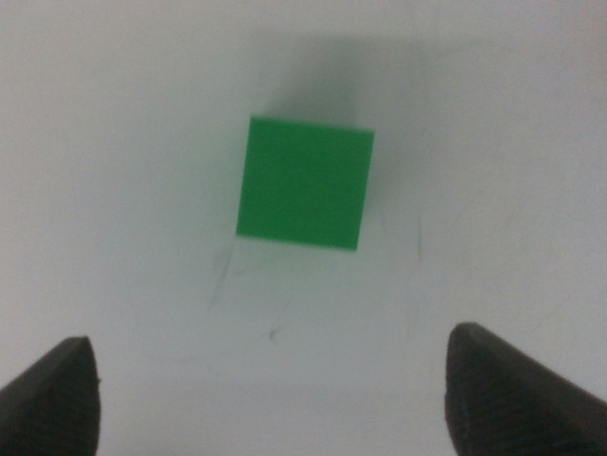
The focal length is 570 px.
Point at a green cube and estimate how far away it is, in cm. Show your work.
Pixel: (307, 158)
Opposite edges: (244, 175), (365, 190)
Apparent size = √((365 − 244)² + (190 − 175)²) = 122 px
Real size ≈ 4.9 cm
Depth = focal length × real size / apparent size = 570 × 4.9 / 122 = 22.9 cm
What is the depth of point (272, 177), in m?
0.231
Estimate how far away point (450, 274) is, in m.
0.277
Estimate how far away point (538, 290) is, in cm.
27.7
